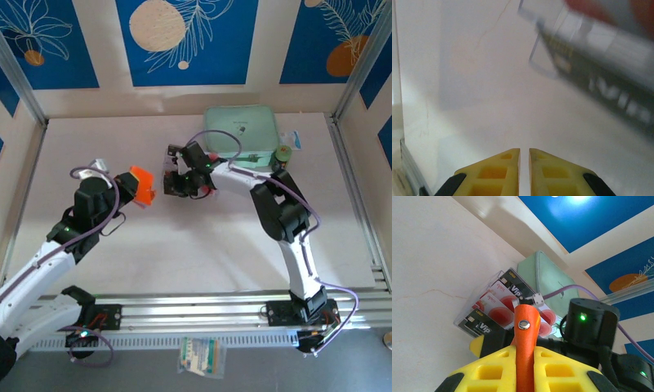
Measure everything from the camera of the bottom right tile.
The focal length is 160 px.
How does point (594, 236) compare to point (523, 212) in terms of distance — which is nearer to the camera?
point (523, 212)

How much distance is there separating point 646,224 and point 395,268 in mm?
696

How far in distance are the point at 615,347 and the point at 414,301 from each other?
31.90 inches

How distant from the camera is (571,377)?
0.06 meters

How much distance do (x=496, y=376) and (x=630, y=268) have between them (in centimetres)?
79.3

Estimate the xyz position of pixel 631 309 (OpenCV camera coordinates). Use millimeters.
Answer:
(519, 76, 773)

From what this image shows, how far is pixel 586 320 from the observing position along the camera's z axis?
0.22 meters

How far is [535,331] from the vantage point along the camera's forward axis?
9.4 cm

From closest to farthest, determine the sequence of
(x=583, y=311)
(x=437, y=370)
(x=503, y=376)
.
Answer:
(x=503, y=376)
(x=583, y=311)
(x=437, y=370)

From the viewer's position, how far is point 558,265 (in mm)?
689

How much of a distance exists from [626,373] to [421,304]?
32.8 centimetres

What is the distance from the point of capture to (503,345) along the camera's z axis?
0.796ft

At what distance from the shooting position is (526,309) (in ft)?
0.32

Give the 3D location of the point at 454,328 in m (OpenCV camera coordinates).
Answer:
(-0.131, 0.066, 0.313)

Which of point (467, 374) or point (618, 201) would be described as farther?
point (618, 201)

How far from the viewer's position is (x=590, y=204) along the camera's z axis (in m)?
0.48

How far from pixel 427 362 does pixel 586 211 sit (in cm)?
56.0

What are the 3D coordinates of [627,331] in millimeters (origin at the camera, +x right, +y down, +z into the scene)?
(481, 173, 745)

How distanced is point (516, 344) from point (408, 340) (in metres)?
0.24

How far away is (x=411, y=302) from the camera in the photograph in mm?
274

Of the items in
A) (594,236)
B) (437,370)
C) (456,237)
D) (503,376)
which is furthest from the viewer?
(594,236)

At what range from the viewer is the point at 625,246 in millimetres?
603

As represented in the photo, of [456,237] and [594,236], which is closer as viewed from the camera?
[456,237]
